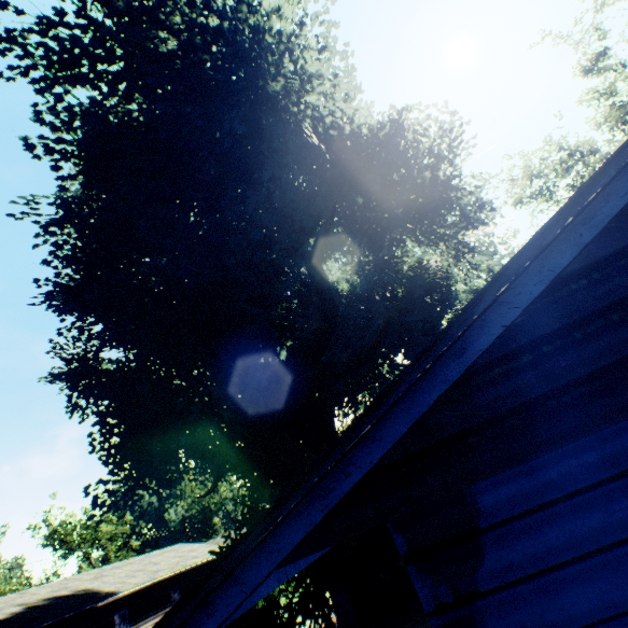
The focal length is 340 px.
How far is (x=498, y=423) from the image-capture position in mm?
2147

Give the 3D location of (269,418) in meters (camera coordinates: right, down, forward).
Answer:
(-1.94, 4.52, 14.88)

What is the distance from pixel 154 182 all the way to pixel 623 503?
15286 mm

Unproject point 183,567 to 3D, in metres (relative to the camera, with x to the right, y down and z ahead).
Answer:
(-9.72, 18.79, 25.43)

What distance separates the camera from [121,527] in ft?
214

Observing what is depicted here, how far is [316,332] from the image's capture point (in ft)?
52.6

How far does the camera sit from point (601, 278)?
227 cm

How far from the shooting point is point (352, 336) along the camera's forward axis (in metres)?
22.3

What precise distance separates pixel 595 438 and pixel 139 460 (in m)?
17.4

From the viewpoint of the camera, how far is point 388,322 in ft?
60.6

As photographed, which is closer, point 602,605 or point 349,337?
point 602,605

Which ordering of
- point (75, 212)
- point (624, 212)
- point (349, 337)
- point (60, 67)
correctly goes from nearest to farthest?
1. point (624, 212)
2. point (60, 67)
3. point (75, 212)
4. point (349, 337)

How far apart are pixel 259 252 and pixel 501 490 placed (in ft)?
35.9

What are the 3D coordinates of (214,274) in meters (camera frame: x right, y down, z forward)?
(-4.17, -1.66, 14.27)

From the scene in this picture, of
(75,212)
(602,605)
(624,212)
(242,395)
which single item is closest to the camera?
(602,605)

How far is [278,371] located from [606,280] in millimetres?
15289

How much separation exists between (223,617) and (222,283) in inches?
543

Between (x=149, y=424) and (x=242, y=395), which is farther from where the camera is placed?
(x=242, y=395)

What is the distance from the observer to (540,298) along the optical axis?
2343mm

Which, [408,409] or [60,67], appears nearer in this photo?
[408,409]

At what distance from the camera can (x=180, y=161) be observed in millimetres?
11556

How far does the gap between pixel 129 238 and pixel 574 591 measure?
18152mm

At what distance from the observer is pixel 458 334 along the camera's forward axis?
183 cm
